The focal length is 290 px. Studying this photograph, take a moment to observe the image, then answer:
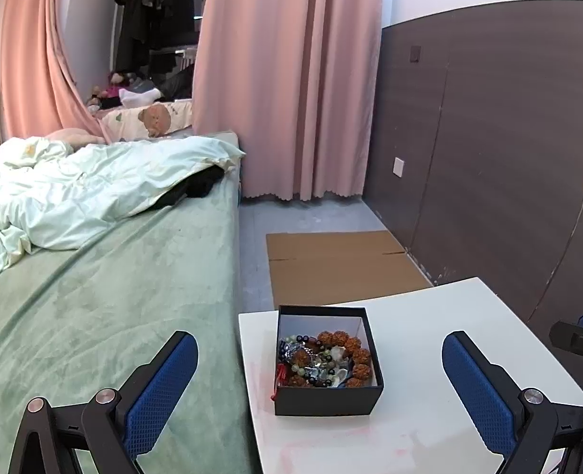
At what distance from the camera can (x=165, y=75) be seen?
7.821ft

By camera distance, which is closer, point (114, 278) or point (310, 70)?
point (114, 278)

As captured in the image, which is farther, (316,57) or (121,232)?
(316,57)

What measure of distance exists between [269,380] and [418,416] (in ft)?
0.57

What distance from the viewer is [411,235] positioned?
1.34 m

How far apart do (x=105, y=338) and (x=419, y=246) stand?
4.181 ft

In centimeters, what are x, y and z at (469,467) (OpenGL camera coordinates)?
(17.7, -23.7, -18.8)

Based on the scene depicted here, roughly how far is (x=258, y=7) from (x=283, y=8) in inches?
5.38

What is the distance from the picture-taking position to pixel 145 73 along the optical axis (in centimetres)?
222.9

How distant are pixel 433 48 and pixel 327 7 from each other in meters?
0.66

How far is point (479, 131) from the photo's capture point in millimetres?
827

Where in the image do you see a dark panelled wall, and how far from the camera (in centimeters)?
(530, 154), 61.6 centimeters

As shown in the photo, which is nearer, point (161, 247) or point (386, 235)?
point (161, 247)

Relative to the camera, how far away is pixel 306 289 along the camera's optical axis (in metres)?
1.13

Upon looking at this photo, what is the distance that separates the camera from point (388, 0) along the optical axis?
1.31 m

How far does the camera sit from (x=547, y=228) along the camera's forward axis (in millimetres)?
574

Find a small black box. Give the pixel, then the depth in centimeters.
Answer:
(325,400), 24.6 centimeters

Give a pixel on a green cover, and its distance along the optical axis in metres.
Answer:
(77, 320), 0.346 metres

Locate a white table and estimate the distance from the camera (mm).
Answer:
[434,454], 212 mm

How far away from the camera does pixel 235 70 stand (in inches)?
55.44

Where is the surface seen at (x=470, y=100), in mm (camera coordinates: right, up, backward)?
(639, 511, -843)
